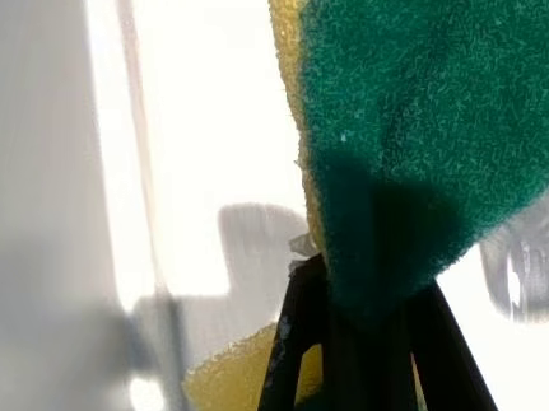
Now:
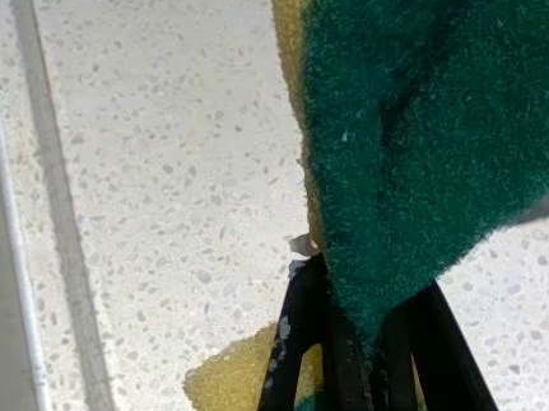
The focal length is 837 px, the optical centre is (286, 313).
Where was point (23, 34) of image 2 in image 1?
[132, 105]
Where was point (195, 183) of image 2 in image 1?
[265, 243]
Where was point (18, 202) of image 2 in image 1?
[127, 280]
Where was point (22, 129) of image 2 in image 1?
[131, 211]
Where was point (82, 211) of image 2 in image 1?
[171, 260]
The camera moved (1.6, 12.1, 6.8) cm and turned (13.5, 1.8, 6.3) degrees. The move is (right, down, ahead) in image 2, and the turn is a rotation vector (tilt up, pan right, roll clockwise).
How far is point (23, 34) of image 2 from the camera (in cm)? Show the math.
In image 1: (132, 105)
Lens distortion: small
With the camera's turn undone = (132, 105) rotated by (-13.5, -1.8, -6.3) degrees = (98, 324)
Shift in y = 324 - 34 = 290 px
Pixels from centre = 324 - 313 = 11 px
Depth = (focal length * move down - pixels from centre * move ahead) / shift = (837 * 12.1 - 11 * 6.8) / 290 = (10127.7 - 74.8) / 290 = 10052.9 / 290 = 34.7 cm
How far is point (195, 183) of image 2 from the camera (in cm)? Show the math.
In image 1: (265, 243)
Lens distortion: small
With the camera's turn undone = (265, 243) rotated by (-13.5, -1.8, -6.3) degrees = (242, 445)
Shift in y = 445 - 183 = 262 px
Pixels from centre = 445 - 313 = 132 px
Depth = (focal length * move down - pixels from centre * move ahead) / shift = (837 * 12.1 - 132 * 6.8) / 262 = (10127.7 - 897.6) / 262 = 9230.1 / 262 = 35.2 cm
